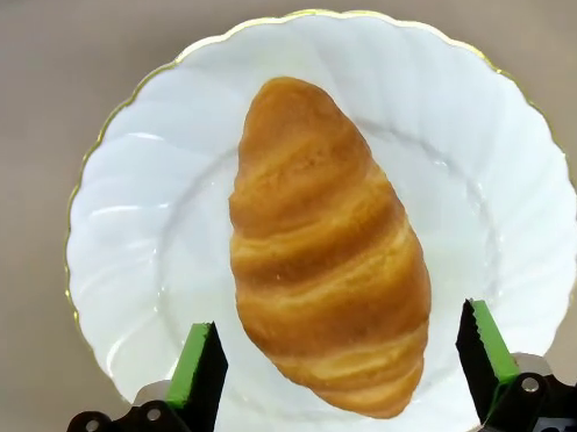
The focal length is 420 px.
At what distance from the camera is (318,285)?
0.410 ft

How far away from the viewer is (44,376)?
0.656ft

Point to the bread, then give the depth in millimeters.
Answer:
(323, 246), 124 millimeters

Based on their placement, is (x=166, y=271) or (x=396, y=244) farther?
(x=166, y=271)

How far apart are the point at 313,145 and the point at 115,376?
144 mm

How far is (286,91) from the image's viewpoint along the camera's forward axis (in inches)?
4.85

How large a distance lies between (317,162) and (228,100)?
0.134 ft

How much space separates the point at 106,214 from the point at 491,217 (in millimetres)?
151

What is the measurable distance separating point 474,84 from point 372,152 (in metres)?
0.045

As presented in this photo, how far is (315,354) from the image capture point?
13.2 cm

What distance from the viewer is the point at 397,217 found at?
0.436 ft

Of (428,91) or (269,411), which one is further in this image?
(269,411)

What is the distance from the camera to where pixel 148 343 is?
0.175 metres

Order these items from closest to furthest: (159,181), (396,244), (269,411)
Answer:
1. (396,244)
2. (159,181)
3. (269,411)

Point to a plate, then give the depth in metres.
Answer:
(491, 152), 0.145 metres

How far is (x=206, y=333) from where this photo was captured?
13.3 cm

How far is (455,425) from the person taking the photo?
0.638ft

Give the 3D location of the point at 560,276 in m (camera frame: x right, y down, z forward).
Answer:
(0.123, 0.029, 0.163)

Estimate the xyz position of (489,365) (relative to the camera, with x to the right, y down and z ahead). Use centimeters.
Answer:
(5.5, 4.1, 10.2)
